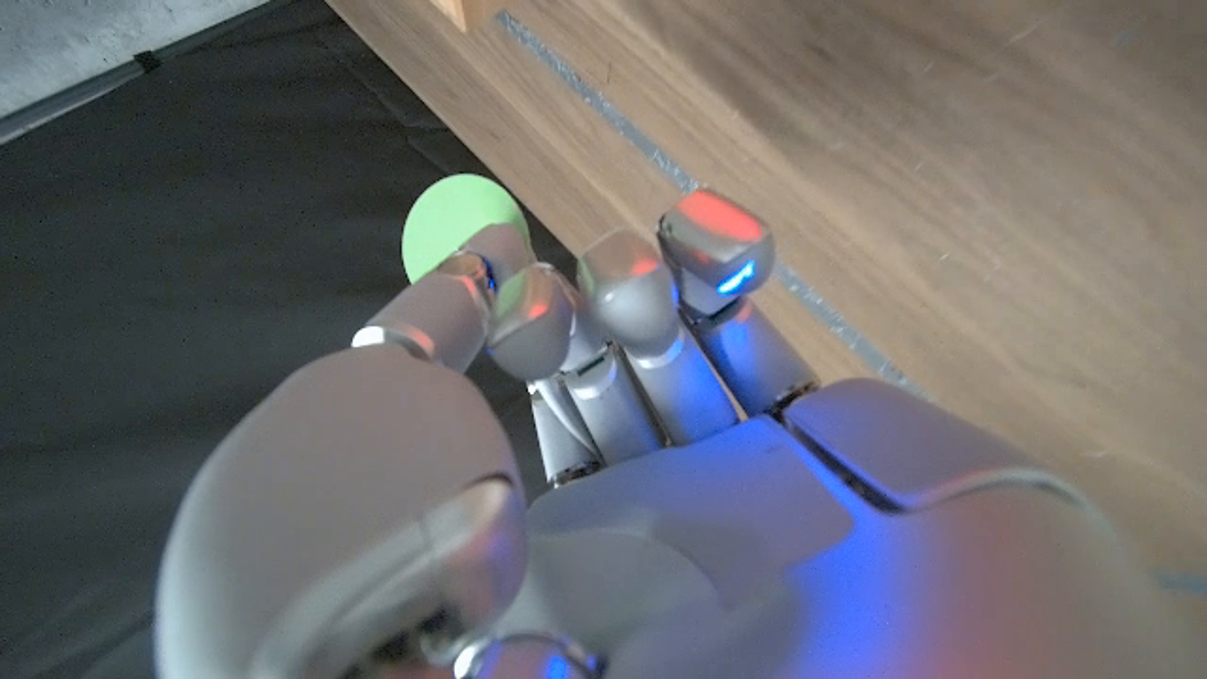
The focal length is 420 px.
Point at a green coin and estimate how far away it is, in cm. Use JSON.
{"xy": [462, 204], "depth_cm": 12.5}
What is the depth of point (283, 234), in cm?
58.1
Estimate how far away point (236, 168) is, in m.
0.603
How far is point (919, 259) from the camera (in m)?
0.244
